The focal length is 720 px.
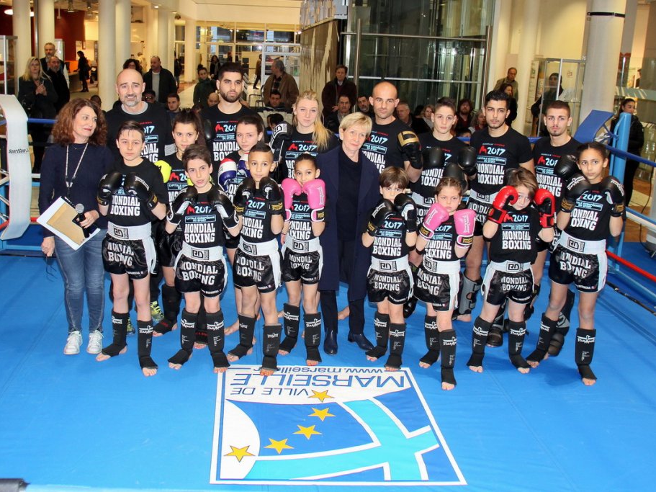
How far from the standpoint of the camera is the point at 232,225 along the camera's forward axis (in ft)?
13.1

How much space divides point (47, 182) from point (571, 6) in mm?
16851

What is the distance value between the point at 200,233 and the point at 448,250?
143cm

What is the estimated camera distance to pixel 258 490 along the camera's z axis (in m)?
3.12

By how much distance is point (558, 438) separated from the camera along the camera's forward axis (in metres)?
3.71

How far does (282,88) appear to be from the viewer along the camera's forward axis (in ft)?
35.7

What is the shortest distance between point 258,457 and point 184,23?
33.4 meters

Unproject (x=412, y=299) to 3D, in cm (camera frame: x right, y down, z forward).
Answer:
(61, 39, 521)

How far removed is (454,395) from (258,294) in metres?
1.34

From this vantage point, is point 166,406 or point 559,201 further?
point 559,201

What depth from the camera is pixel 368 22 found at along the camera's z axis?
30.2 ft

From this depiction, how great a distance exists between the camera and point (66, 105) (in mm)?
4139

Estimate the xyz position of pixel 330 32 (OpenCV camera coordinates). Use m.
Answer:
(0.03, -3.05, 10.27)

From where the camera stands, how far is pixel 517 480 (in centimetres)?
330

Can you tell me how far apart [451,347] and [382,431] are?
2.60 feet

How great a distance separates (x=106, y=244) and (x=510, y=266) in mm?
2382

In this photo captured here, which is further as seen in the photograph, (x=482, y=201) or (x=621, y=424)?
(x=482, y=201)

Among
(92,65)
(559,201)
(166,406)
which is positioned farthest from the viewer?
(92,65)

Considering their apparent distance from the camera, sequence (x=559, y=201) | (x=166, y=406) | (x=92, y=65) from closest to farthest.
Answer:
(x=166, y=406) → (x=559, y=201) → (x=92, y=65)

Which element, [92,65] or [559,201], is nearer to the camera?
[559,201]

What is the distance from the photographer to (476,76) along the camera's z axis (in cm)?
953

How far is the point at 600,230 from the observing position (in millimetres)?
4218

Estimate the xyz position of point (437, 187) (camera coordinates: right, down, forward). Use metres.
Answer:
(0.63, -0.34, 4.14)
